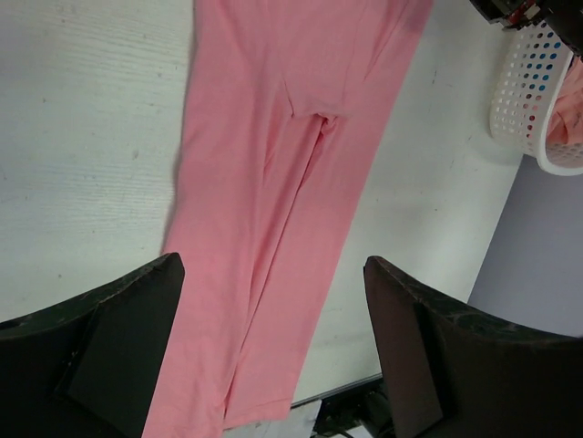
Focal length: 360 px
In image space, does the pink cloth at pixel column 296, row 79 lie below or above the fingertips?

above

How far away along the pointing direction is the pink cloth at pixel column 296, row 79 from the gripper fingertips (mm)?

219

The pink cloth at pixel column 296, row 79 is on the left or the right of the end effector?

right

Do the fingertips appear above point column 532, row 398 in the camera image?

yes

